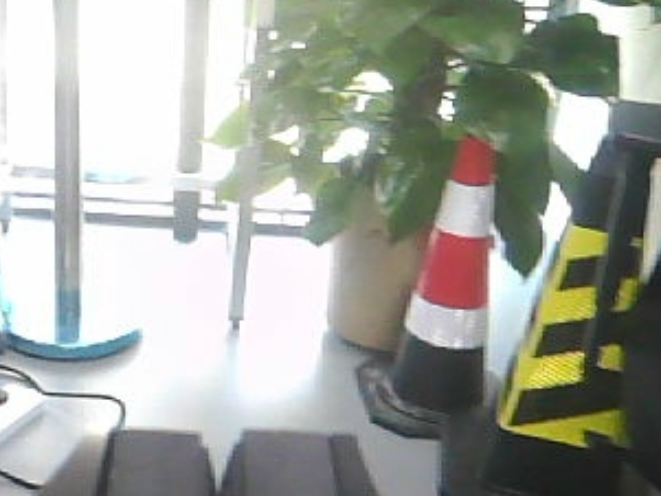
The distance from the camera to the surface at (27, 288) exceeds that to the surface at (163, 415) by 0.37 m.
The distance from the camera to the surface at (135, 176) exceeds that to the surface at (350, 402) by 0.62 m.
The distance from the camera to the surface at (457, 93) is 1.80 m.
Relative to the camera, the surface at (405, 20) sits at a depth of 1.73 m.
The surface at (583, 418) appears at a camera distance of 1.65 m.
